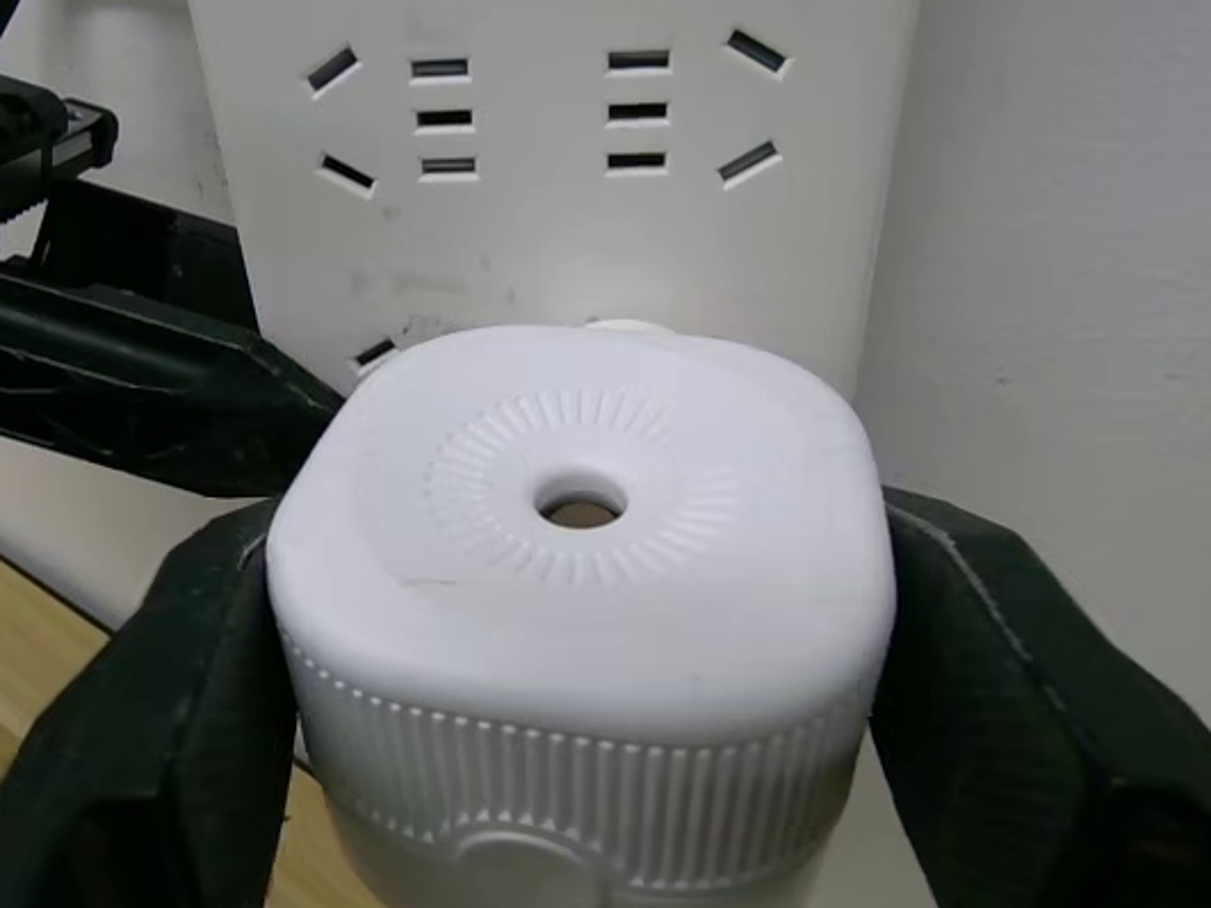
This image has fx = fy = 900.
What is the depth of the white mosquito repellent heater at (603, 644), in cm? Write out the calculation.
True size ~ 5.0 cm
Endpoints: (270, 587), (874, 692)
Size in the image = sqrt((874 - 270)**2 + (692 - 587)**2) = 613 px
Distance from the camera = focal length * true size / size in the image = 900 * 5.0 / 613 = 7.3 cm
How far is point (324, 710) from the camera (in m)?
0.072
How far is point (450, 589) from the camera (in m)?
0.073
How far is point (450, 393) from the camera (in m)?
0.098
